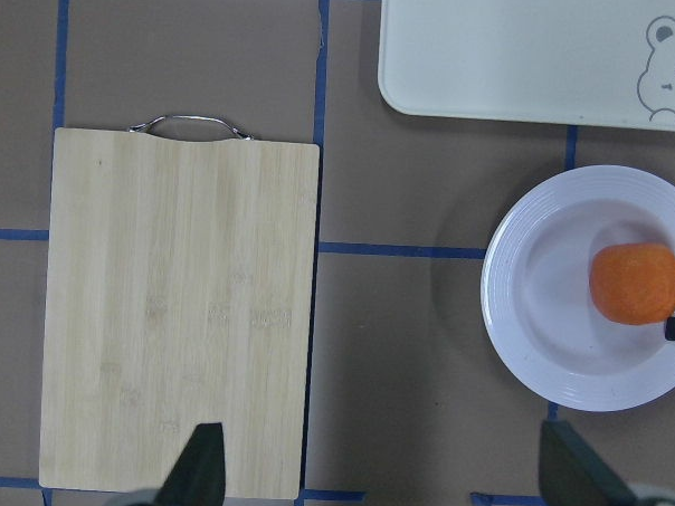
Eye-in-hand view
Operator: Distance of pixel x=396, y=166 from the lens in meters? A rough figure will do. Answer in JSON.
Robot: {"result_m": 0.49}
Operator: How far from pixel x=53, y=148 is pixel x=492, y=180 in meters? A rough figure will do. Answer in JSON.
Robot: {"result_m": 0.41}
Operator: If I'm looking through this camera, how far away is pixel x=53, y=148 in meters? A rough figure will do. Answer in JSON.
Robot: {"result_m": 0.48}
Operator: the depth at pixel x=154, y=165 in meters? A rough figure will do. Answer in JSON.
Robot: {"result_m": 0.47}
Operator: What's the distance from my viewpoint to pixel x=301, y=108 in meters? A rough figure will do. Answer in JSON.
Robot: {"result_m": 0.48}
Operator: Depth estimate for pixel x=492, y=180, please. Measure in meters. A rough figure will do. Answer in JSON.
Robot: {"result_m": 0.49}
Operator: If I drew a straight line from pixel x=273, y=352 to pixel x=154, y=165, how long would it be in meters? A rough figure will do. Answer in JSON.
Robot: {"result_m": 0.20}
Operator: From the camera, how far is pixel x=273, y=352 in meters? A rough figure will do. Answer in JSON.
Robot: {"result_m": 0.48}
